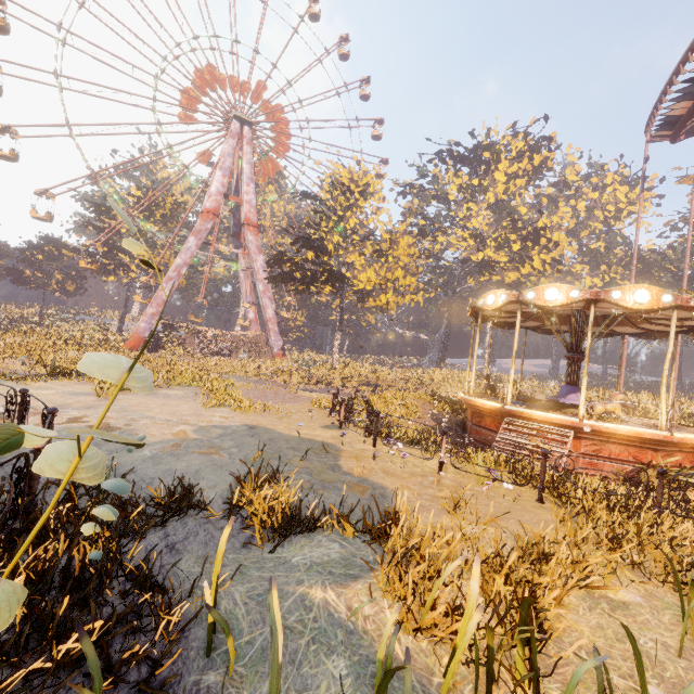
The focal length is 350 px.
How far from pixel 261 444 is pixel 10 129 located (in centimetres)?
4109

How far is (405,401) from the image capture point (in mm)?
16438

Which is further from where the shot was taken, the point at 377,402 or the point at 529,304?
the point at 377,402

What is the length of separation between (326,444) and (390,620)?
21.6ft

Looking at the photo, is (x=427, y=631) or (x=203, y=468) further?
(x=203, y=468)

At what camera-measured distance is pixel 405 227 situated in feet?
97.7

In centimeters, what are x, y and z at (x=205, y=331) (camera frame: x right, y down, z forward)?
(-1710, -190, 4194)

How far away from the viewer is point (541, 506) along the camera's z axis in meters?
6.63

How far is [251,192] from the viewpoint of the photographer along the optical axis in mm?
38781

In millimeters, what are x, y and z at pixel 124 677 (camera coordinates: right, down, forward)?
(-1728, 2561, 2691)

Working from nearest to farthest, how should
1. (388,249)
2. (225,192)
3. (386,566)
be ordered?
(386,566) → (388,249) → (225,192)

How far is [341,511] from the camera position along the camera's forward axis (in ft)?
17.6

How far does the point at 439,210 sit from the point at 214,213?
31.8 metres

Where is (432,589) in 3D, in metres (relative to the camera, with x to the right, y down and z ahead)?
(0.78, 2.23, 3.19)

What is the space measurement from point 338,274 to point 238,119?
24.8 meters

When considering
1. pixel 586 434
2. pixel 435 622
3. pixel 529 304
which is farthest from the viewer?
pixel 529 304

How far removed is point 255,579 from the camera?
367cm

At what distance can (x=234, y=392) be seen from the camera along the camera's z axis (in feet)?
46.3

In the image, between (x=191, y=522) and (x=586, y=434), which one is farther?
(x=586, y=434)

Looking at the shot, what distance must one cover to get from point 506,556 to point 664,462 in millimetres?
7743

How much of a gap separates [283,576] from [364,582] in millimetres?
875

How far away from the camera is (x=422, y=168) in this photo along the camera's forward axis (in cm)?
4209

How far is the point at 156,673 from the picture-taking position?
2.66 metres
